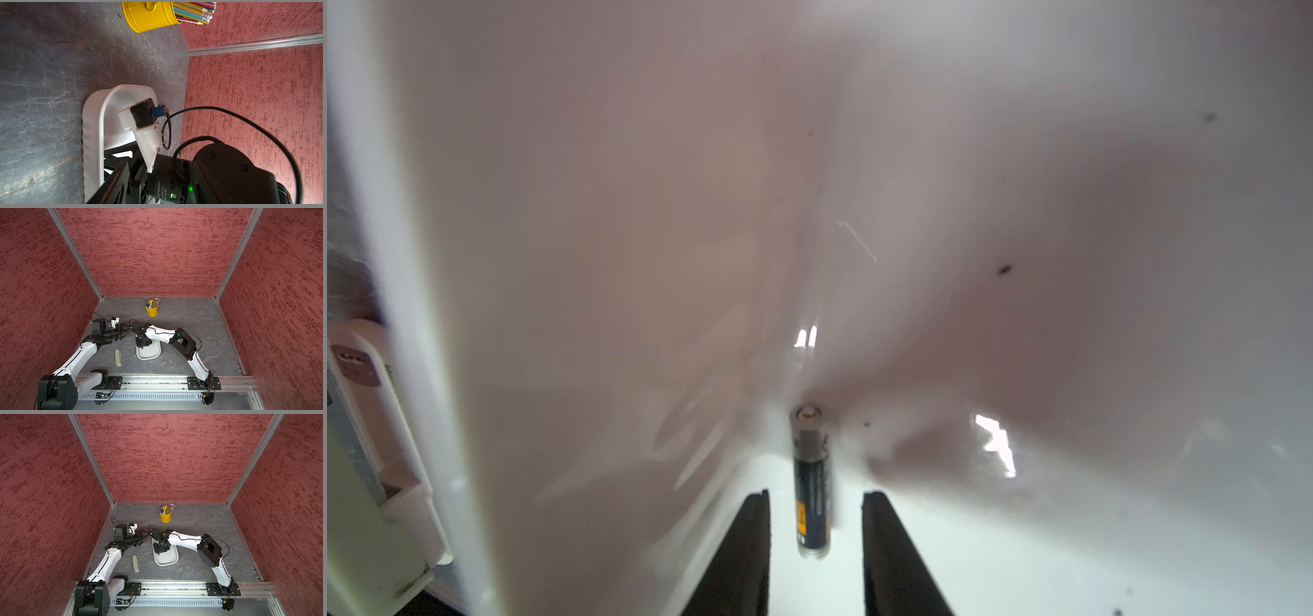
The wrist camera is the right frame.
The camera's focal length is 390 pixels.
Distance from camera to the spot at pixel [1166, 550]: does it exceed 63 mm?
Yes
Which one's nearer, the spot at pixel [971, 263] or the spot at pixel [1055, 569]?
spot at pixel [971, 263]
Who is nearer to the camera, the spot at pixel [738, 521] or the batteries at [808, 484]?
spot at pixel [738, 521]
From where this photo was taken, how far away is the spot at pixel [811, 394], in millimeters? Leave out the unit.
99
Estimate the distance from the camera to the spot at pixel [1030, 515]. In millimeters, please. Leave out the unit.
99
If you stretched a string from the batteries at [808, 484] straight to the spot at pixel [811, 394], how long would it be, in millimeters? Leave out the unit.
24
